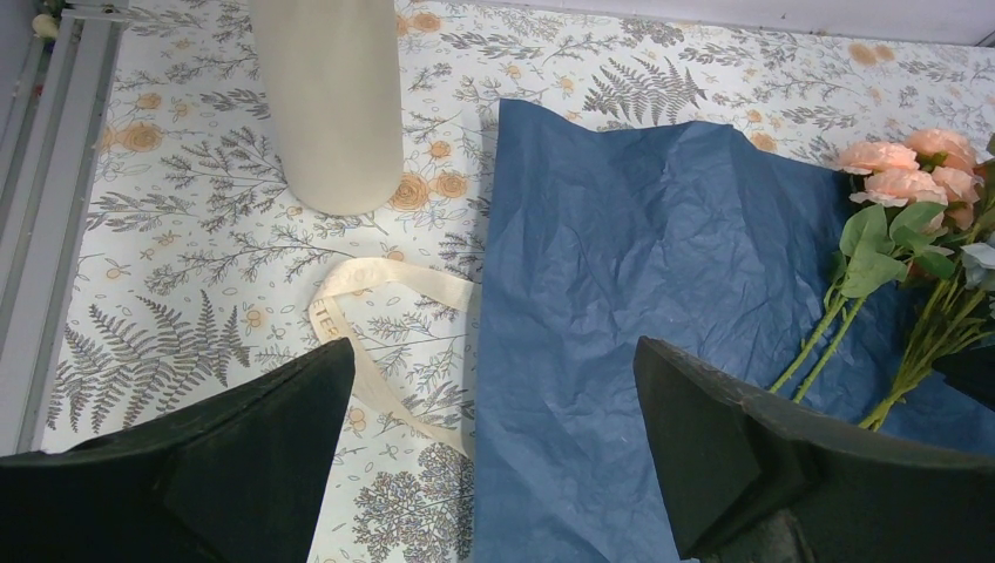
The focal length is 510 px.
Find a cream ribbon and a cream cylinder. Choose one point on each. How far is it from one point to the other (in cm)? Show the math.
Cream ribbon: at (357, 275), depth ≈ 38.2 cm
Cream cylinder: at (326, 40), depth ≈ 26.7 cm
Gap across the image ≈ 12.3 cm
Depth gap = 38.2 - 26.7 = 11.5 cm
Total distance = sqrt(gap across the image^2 + depth gap^2) = sqrt(12.3^2 + 11.5^2) = 16.8 cm
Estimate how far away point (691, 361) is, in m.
0.118
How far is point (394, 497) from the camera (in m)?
0.348
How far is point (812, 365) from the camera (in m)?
0.447
